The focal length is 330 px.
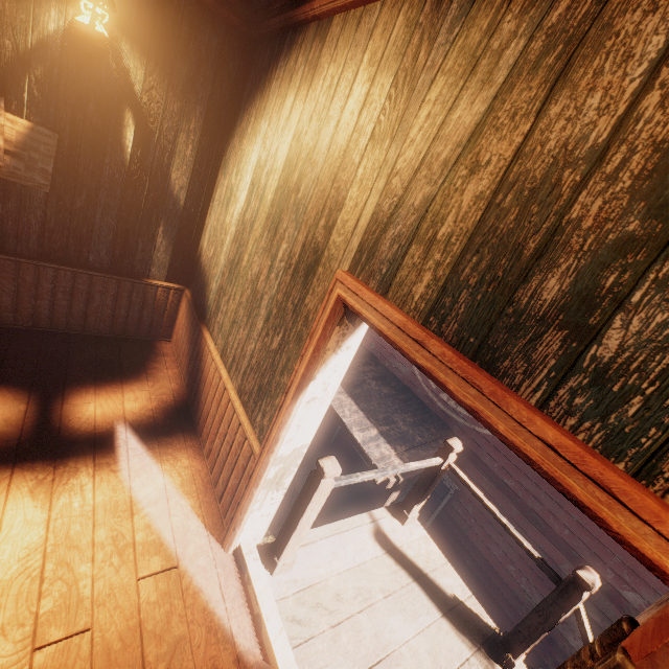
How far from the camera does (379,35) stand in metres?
1.92

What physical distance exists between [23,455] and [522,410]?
3464mm

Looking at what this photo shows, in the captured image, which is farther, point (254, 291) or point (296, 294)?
point (254, 291)

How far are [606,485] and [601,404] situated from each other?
0.22 m

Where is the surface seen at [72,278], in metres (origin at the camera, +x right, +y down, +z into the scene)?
(-2.98, -0.64, 3.80)

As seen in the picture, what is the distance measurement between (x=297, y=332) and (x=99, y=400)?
2.47 metres

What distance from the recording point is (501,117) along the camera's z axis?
129cm

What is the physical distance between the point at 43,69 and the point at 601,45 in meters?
4.13

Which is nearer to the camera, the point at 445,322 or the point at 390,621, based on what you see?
the point at 445,322

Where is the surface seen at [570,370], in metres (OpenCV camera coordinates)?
(0.73, 0.11, 1.03)

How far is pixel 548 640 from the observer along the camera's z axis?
5.74 meters

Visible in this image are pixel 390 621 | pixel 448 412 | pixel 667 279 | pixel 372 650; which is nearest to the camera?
pixel 667 279

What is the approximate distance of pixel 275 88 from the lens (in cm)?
299

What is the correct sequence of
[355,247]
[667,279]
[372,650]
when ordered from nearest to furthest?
[667,279]
[355,247]
[372,650]

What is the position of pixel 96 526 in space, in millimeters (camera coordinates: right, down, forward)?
(-1694, 1366, 2383)

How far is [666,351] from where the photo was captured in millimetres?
870

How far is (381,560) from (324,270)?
9.38 feet

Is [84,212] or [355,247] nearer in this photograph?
[355,247]

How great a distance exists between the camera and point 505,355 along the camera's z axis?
1.18 metres

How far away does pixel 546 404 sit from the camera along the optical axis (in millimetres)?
1069

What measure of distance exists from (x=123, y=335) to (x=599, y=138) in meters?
4.97

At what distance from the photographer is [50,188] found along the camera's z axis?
3352 mm

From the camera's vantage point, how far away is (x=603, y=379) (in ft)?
3.16
